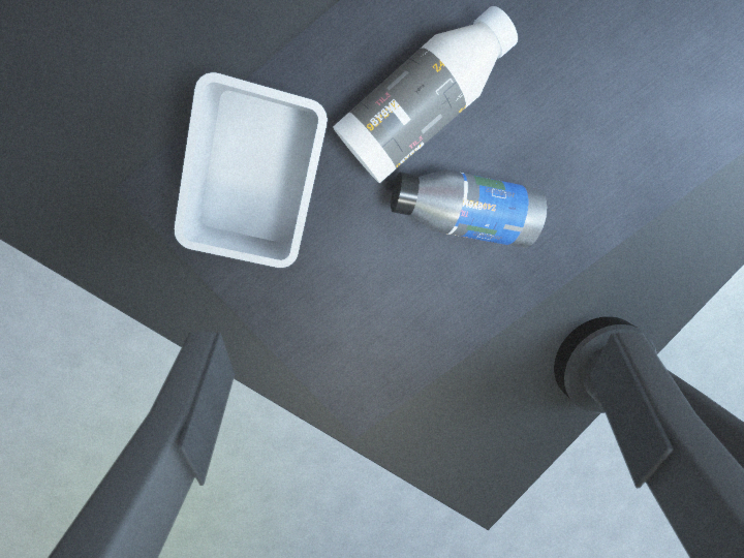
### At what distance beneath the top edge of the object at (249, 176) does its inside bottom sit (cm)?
5

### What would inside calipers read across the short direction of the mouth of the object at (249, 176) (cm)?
7

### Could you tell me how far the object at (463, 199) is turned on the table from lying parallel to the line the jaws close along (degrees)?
12

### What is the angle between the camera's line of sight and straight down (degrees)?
18

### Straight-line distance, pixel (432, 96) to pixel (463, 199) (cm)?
7

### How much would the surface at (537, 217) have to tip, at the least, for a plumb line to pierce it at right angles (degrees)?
9

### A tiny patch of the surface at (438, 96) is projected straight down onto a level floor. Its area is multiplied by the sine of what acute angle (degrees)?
80

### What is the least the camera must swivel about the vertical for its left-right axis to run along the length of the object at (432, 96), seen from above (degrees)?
40

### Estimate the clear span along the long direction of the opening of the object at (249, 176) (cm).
10

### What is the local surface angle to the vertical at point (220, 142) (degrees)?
90

